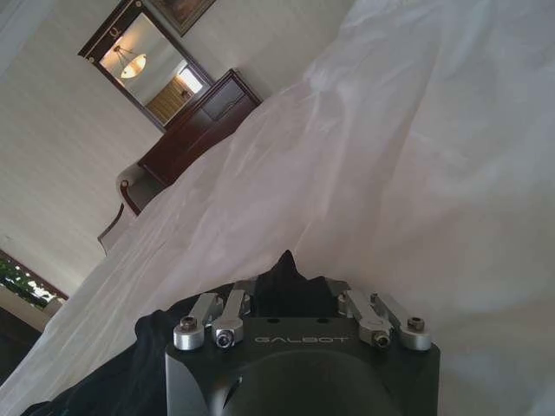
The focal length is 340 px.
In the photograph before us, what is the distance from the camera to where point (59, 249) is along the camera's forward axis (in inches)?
148.38

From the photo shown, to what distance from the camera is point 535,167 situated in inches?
5.53

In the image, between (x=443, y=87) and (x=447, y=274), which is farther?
(x=443, y=87)

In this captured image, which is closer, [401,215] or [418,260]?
[418,260]

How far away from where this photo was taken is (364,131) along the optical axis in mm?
325

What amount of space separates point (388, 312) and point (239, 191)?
0.341 m

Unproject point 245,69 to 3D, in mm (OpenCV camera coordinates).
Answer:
(-258, -1302, 3129)

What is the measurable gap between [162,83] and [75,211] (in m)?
1.686

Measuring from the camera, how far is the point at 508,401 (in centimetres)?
10.1

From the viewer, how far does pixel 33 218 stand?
3625 mm

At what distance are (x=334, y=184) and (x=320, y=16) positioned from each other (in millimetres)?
3196

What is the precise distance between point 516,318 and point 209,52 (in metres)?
3.364

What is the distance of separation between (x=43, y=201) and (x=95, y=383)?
3.980 meters

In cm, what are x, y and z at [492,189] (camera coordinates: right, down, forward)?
(10.0, -1.0, 15.4)

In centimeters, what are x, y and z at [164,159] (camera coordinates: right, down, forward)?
(-95.6, -45.1, 296.8)

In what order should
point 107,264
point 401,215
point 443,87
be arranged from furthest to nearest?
point 107,264 > point 443,87 > point 401,215

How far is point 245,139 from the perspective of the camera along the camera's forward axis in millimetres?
856

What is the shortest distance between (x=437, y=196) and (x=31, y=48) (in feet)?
12.749

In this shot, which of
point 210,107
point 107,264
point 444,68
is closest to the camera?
point 444,68

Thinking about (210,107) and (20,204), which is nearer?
(210,107)

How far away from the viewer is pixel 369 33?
63.6 centimetres

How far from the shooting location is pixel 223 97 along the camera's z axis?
2.783 metres

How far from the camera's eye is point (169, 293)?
363 millimetres
